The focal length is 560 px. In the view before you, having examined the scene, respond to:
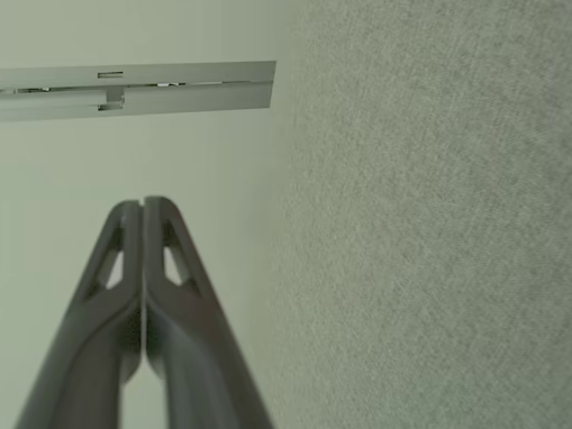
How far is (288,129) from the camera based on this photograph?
1.253ft

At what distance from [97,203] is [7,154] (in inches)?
6.23

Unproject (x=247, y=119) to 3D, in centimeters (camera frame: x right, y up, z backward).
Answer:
(-5.4, 13.7, -82.6)

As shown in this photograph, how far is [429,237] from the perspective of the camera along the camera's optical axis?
0.234 metres

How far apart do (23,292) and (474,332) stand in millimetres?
831

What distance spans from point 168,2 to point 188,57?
8.1cm

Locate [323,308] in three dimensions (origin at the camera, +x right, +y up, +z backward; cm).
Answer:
(1.8, -5.2, -33.1)

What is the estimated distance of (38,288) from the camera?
88.0 centimetres

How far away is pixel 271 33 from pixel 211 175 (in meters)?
0.233

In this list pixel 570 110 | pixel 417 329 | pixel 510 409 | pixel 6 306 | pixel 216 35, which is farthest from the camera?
pixel 6 306

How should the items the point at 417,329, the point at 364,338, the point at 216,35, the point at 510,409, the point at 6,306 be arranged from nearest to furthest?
the point at 510,409 < the point at 417,329 < the point at 364,338 < the point at 216,35 < the point at 6,306

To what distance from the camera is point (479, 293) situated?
0.211m

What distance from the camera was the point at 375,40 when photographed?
0.867 ft

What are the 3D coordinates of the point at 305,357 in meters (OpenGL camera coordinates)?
(0.009, -0.087, -0.364)

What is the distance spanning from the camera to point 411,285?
0.808 feet

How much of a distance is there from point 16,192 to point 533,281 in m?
0.751

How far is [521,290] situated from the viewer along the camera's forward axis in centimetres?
19.3

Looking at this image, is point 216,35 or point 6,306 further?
point 6,306

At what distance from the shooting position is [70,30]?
67.7 cm

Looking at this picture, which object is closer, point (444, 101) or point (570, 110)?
point (570, 110)

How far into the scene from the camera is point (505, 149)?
0.642 feet

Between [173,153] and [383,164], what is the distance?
600 millimetres

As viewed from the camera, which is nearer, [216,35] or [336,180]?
[336,180]
